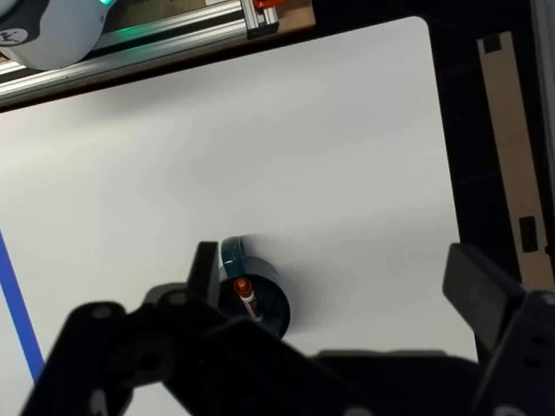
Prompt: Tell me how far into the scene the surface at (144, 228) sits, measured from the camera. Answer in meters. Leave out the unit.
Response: 0.561

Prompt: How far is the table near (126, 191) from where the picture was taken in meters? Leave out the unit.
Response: 0.551

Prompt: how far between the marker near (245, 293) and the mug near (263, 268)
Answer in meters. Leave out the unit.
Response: 0.054

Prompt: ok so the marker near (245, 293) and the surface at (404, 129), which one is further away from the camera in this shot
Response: surface at (404, 129)

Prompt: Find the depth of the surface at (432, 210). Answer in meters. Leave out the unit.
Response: 0.586

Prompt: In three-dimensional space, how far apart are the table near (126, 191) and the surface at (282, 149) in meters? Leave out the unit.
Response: 0.214

